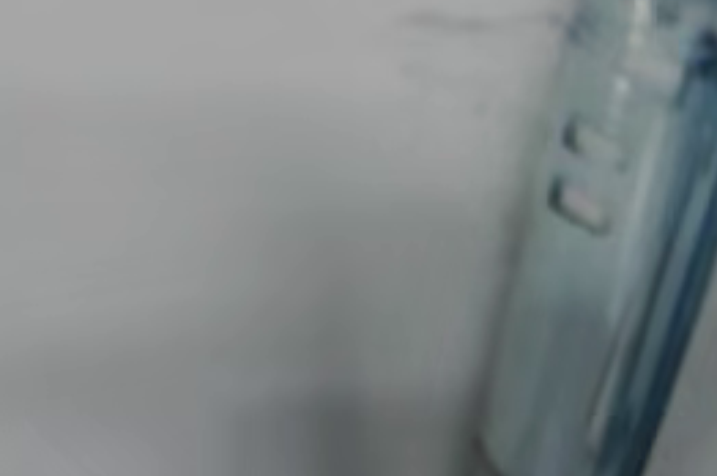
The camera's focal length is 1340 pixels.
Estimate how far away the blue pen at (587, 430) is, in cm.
11.5
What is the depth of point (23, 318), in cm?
12.1
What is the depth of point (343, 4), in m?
0.106
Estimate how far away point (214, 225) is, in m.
0.115
